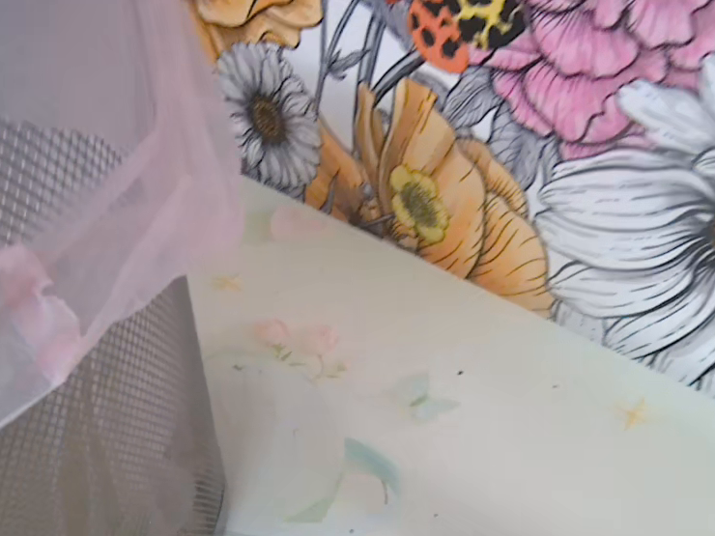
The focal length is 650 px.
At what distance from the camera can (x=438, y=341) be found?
481 mm

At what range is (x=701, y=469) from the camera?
0.38m

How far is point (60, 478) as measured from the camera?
23.6cm

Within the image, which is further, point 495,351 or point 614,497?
point 495,351

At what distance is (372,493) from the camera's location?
1.249ft

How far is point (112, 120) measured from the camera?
202 millimetres

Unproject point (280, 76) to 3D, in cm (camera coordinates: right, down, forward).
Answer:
(-5.9, -14.2, 59.5)

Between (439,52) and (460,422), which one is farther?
(439,52)

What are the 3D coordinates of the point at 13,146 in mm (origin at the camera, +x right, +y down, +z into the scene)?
(-80, -24, 173)

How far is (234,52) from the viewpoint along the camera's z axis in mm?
620

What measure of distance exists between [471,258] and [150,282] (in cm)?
36.3

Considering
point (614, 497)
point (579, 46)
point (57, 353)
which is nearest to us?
point (57, 353)

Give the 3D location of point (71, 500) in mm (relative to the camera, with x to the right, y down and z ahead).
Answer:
(-104, 82, 245)

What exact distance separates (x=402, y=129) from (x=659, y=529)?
33.4 centimetres

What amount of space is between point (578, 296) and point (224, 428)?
0.905 ft

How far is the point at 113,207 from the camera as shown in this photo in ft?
0.67

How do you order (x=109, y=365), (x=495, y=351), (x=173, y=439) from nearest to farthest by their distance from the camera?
1. (x=109, y=365)
2. (x=173, y=439)
3. (x=495, y=351)

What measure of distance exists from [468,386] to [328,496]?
0.412ft

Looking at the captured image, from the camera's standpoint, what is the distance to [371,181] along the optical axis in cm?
57.7

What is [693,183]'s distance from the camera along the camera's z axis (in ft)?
1.31

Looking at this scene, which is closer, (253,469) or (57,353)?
(57,353)

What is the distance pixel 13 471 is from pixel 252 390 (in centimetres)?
23.1

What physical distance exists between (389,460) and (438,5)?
28.5 cm
